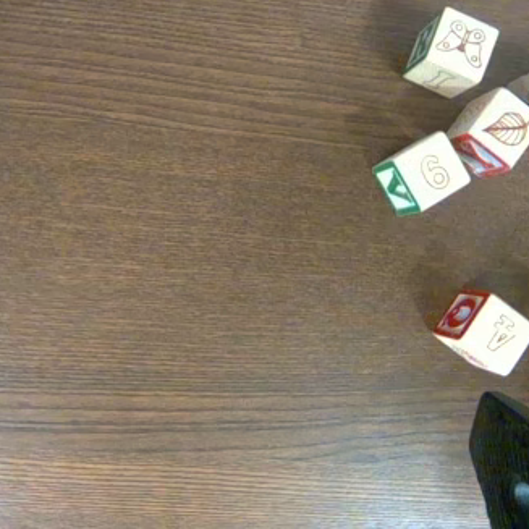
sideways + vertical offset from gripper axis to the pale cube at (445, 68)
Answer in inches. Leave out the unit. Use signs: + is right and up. (4.5, 1.3)
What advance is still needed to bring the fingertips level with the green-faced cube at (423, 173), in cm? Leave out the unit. 17.4
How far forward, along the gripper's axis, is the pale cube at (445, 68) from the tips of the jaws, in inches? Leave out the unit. 7.9
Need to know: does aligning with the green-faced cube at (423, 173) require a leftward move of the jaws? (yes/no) no
